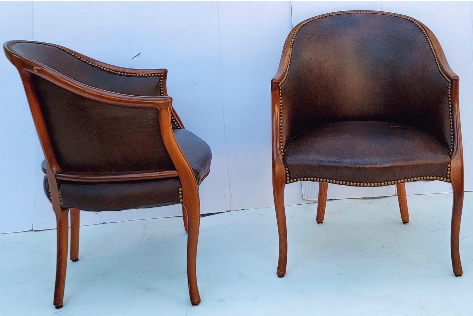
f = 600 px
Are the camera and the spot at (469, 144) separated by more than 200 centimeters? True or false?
true

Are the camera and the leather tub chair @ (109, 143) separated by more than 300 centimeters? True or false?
false

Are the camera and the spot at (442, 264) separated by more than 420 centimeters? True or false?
false

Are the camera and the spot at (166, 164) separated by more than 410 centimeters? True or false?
false

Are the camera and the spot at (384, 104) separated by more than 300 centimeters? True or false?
false

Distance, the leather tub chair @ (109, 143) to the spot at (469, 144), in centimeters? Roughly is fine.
159

